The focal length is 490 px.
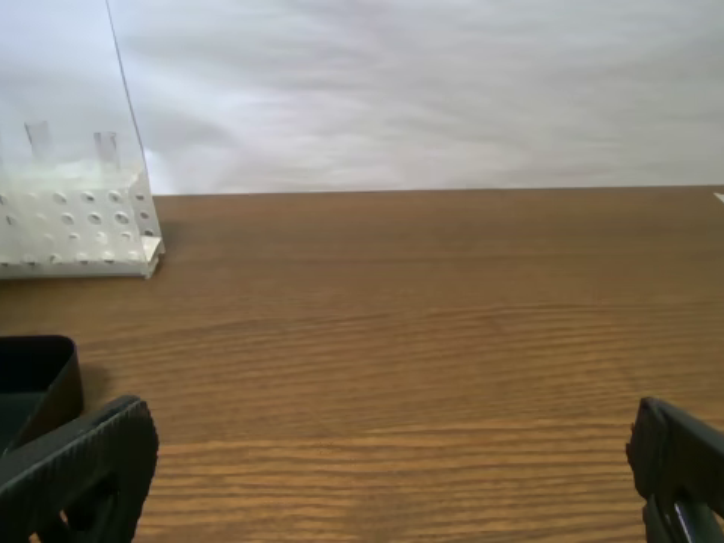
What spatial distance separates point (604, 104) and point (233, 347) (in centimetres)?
52.0

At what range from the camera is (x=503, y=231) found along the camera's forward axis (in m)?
0.54

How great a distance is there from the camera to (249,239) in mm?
526

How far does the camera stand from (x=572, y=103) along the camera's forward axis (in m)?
0.59

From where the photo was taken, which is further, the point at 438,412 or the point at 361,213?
the point at 361,213

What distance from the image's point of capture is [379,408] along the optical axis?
1.075 feet

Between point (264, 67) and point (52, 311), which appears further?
point (264, 67)

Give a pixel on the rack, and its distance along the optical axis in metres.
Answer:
[39,227], 0.437 metres

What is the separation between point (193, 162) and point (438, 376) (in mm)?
413

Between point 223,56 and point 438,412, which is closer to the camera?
point 438,412

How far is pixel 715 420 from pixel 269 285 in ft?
1.18

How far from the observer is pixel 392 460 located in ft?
0.96

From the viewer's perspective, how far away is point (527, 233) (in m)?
0.54

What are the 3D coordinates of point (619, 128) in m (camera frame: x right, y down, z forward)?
(0.329, -0.182, 0.607)

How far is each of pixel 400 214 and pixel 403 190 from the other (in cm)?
7.2

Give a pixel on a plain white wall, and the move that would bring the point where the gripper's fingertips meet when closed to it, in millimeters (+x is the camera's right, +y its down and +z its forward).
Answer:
(484, 91), offset (139, -243, 478)

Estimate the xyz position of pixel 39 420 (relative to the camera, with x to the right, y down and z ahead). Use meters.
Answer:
(-0.171, 0.079, 0.272)

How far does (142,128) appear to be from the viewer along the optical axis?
57.9 cm

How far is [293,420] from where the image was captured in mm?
320
